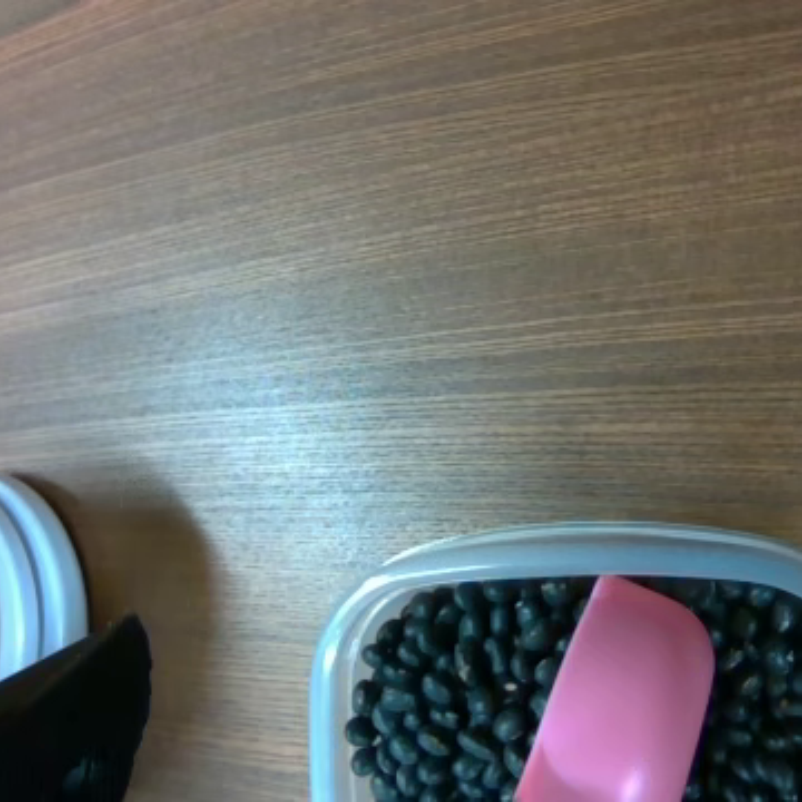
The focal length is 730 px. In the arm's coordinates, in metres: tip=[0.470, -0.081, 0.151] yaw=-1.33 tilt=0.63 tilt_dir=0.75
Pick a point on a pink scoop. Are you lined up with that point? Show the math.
Pink scoop: pixel (620, 731)
Going straight down, the gripper lands at: (626, 578)
Error right in the image ≈ 0.000 m
Error up in the image ≈ -0.034 m
Image right, in the arm's axes = (cos(yaw), sin(yaw)) = (cos(-1.33), sin(-1.33)) = (0.238, -0.971)
Image up, in the arm's axes = (-sin(yaw), cos(yaw)) = (0.971, 0.238)
Move = error right · image right + error up · image up = 0.000 · (0.238, -0.971) + (-0.034) · (0.971, 0.238) = (-0.033, -0.008) m
Goal = tip + move = (0.470, -0.081) + (-0.033, -0.008) = (0.437, -0.089) m
Distance to move = √((-0.033)² + (-0.008)²) = 0.034 m
Lined up (within 0.02 m)? 0.034 ≥ 0.02, so no
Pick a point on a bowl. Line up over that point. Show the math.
Bowl: pixel (560, 549)
Going straight down, the gripper lands at: (626, 578)
Error right in the image ≈ -0.018 m
Error up in the image ≈ 0.006 m
Image right, in the arm's axes = (cos(yaw), sin(yaw)) = (cos(-1.33), sin(-1.33)) = (0.238, -0.971)
Image up, in the arm's axes = (-sin(yaw), cos(yaw)) = (0.971, 0.238)
Move = error right · image right + error up · image up = -0.018 · (0.238, -0.971) + 0.006 · (0.971, 0.238) = (0.002, 0.019) m
Goal = tip + move = (0.470, -0.081) + (0.002, 0.019) = (0.472, -0.062) m
Distance to move = √(0.002² + 0.019²) = 0.019 m
Lined up already (within 0.02 m)? 0.019 < 0.02, so yes
